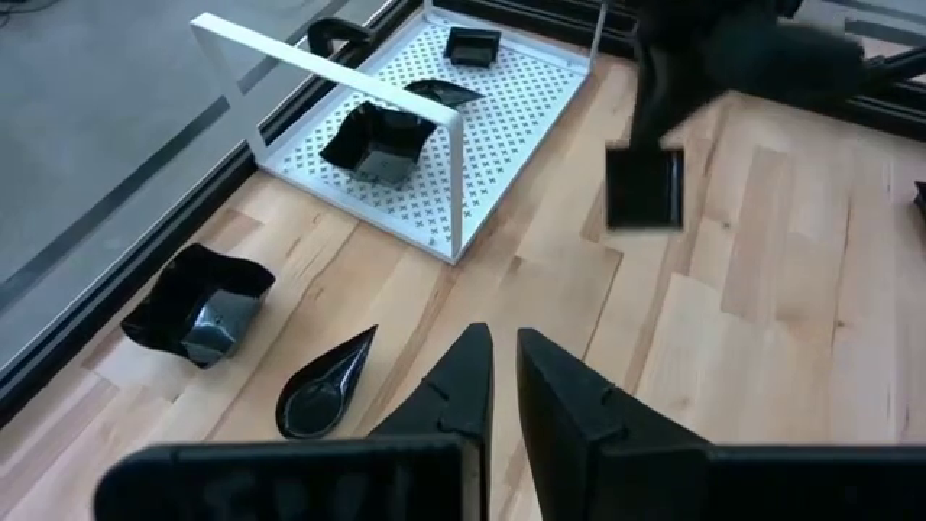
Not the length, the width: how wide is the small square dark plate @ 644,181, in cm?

5.0

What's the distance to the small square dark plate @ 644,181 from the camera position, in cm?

32.5

